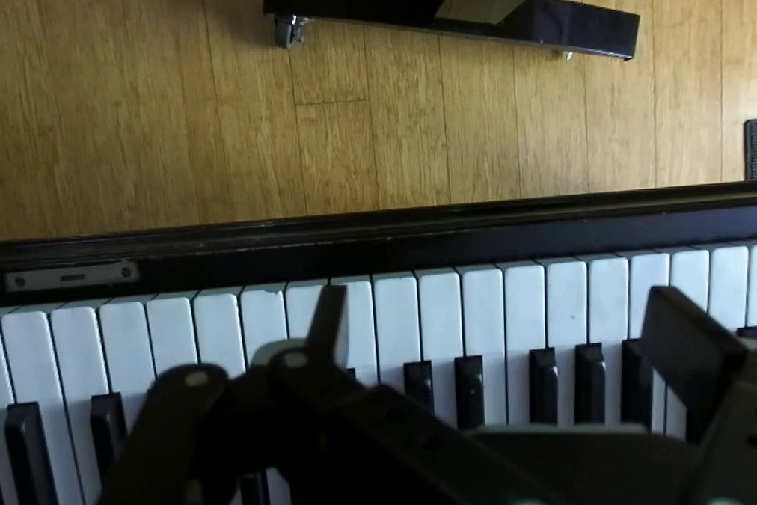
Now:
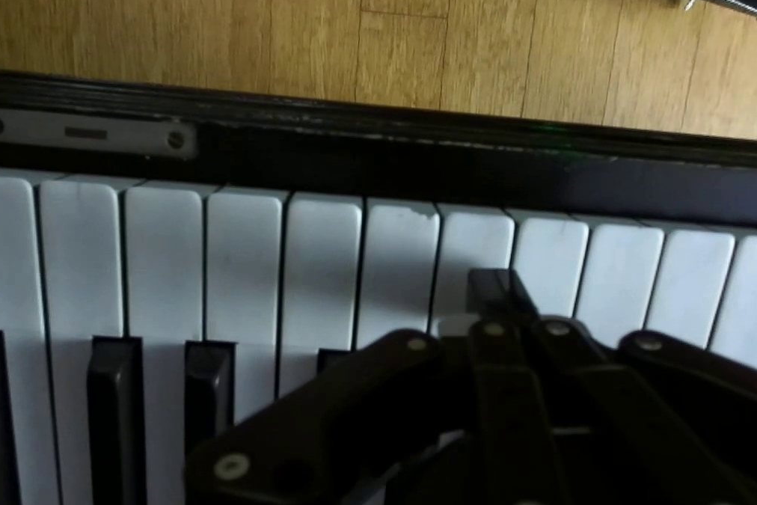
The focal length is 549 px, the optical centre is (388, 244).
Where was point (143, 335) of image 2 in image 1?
[120, 390]
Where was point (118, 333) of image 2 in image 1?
[106, 391]
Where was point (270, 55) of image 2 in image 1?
[224, 154]
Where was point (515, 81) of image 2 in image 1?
[436, 141]
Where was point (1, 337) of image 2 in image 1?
[37, 405]
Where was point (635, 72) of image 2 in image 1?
[537, 116]
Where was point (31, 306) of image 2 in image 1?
[52, 384]
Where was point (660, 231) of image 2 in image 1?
[414, 278]
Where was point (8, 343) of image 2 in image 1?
[41, 408]
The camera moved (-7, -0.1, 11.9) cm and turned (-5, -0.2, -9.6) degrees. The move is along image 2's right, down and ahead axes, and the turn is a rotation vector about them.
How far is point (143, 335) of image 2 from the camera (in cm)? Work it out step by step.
Match in image 1: (120, 390)
Lens distortion: small
With the camera's turn undone = (120, 390) rotated by (5, 0.2, 9.6) degrees = (110, 294)
Parallax in y = 294 - 335 = -41 px
Pixels from centre = 294 - 244 = 50 px
Depth = (focal length * move down - pixels from centre * move ahead) / parallax = (549 * (-0.1) - 50 * 11.9) / (-41) = (-54.9 - 595) / (-41) = -649.9 / (-41) = 15.9 cm
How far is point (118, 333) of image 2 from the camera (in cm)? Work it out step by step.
Match in image 1: (106, 391)
Lens distortion: small
With the camera's turn undone = (106, 391) rotated by (5, 0.2, 9.6) degrees = (97, 293)
Parallax in y = 293 - 333 = -40 px
Pixels from centre = 293 - 244 = 49 px
Depth = (focal length * move down - pixels from centre * move ahead) / parallax = (549 * (-0.1) - 49 * 11.9) / (-40) = (-54.9 - 583.1) / (-40) = -638 / (-40) = 15.9 cm
